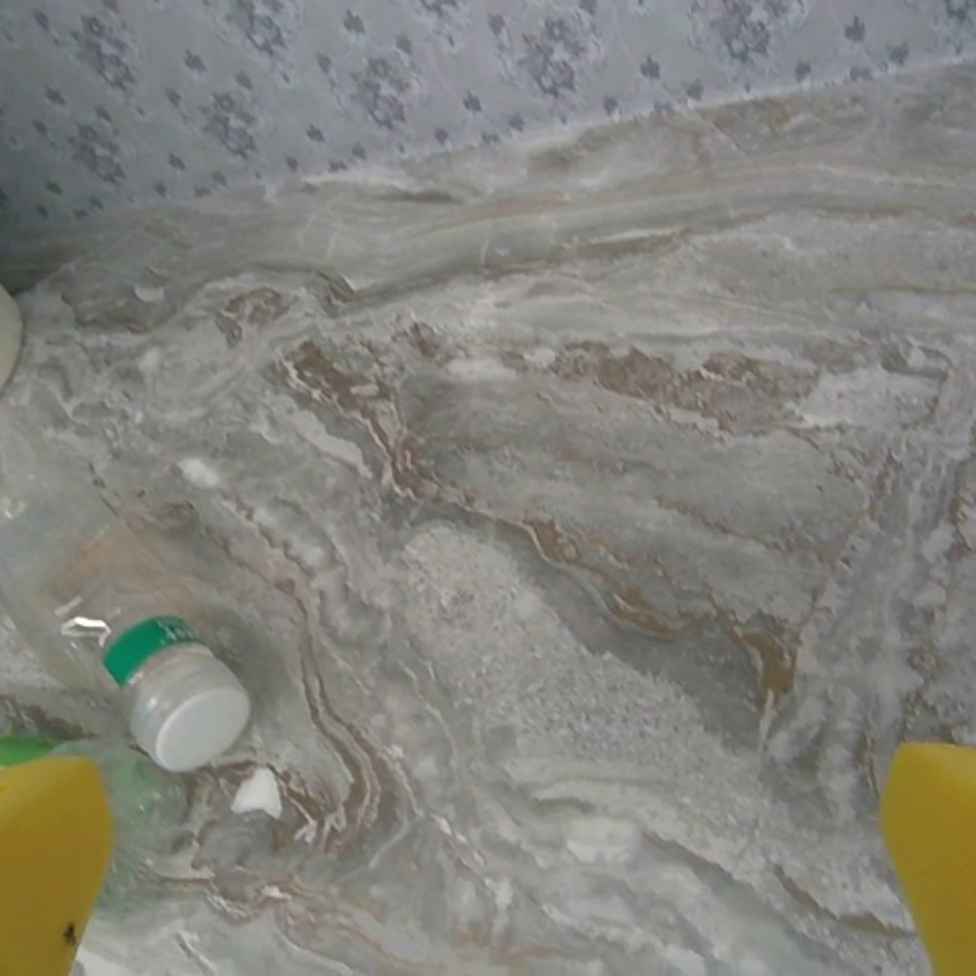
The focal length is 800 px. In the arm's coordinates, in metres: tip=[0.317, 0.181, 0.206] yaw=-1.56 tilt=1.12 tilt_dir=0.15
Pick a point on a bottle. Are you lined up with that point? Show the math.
Bottle: at (98, 604)
Spot straight below the gripper: (675, 970)
Gap right in the picture ≈ -0.247 m
Gap up in the picture ≈ 0.161 m
Picture right, in the arm's axes = (cos(yaw), sin(yaw)) = (cos(-1.56), sin(-1.56)) = (0.011, -1.000)
Picture up, in the arm's axes = (-sin(yaw), cos(yaw)) = (1.000, 0.011)
Move = gap right × picture right + gap up × picture up = -0.247 × (0.011, -1.000) + 0.161 × (1.000, 0.011) = (0.158, 0.249) m
Goal = tip + move = (0.317, 0.181) + (0.158, 0.249) = (0.475, 0.430) m
Distance to move = √(0.158² + 0.249²) = 0.295 m
Lined up (within 0.02 m)? 0.295 ≥ 0.02, so no
